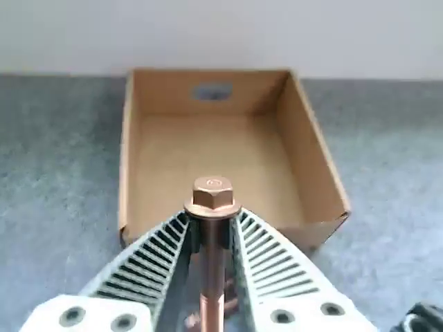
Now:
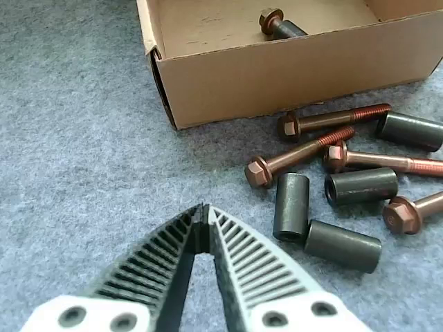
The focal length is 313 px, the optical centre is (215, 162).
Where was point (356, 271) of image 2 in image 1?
out of view
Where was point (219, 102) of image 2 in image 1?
hidden
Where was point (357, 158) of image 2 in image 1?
hidden
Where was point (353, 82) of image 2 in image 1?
hidden
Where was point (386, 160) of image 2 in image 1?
hidden
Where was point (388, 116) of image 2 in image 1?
hidden
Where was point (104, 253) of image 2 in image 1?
out of view
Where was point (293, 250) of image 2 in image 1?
out of view
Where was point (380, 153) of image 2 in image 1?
hidden
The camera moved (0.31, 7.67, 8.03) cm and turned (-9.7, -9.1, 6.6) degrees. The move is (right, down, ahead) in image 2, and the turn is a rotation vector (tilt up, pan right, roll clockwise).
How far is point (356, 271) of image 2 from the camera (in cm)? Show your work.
Match in image 1: out of view, so can't triangulate
Depth by eye ≈ 15.2 cm
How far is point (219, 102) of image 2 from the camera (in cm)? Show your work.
Match in image 1: hidden, so can't triangulate
Depth by eye ≈ 17.9 cm
